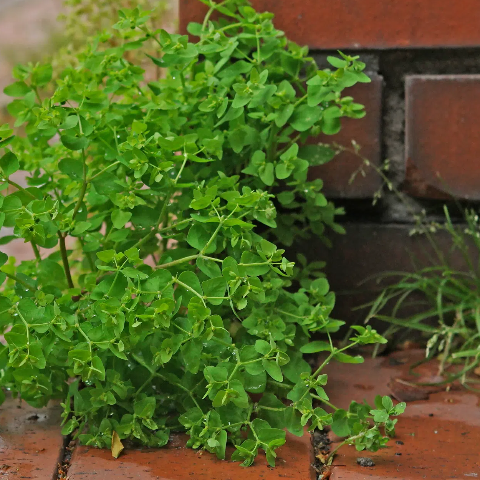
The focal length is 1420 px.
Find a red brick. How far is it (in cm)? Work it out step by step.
Location: (366, 143)
Edges: (342, 199), (377, 74)
Size in pixels = √((377 − 342)² + (199 − 74)²) = 130 px
Physical size ≈ 6.7 cm
Depth = focal length × physical size / size in pixels = 1420 × 6.7 / 130 = 73.2 cm
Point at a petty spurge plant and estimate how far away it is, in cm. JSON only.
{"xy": [136, 250], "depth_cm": 62.1}
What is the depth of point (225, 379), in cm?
61.9
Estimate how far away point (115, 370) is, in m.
0.648
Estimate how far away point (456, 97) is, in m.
0.727
